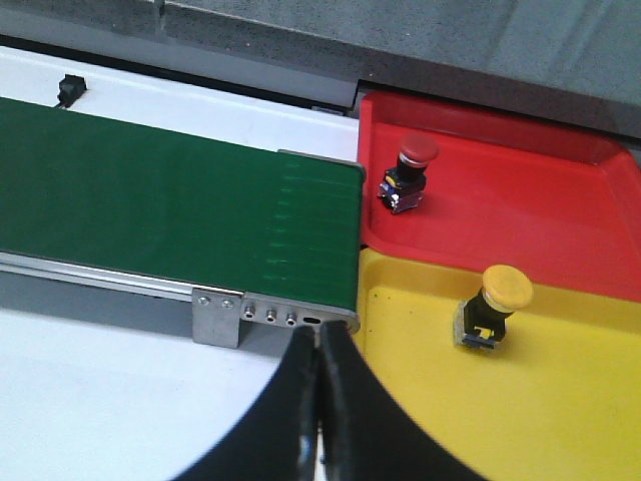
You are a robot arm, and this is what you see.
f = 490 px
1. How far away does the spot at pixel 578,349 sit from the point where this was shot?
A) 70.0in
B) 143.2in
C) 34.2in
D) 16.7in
D
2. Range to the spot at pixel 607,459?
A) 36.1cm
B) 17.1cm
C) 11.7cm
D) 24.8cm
A
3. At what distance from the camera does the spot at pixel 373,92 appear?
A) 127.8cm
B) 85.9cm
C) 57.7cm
C
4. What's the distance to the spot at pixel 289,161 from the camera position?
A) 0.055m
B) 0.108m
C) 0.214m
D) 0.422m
D
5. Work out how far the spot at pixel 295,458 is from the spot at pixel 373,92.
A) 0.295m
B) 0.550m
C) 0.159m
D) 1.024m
B
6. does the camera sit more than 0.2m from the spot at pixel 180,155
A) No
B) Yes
B
